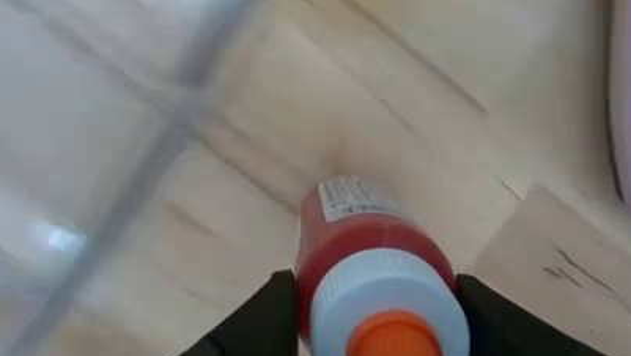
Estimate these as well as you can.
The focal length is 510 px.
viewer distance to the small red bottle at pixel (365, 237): 0.098 metres
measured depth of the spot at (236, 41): 0.186 metres
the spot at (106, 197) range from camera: 0.190 metres
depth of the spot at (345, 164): 0.191 metres
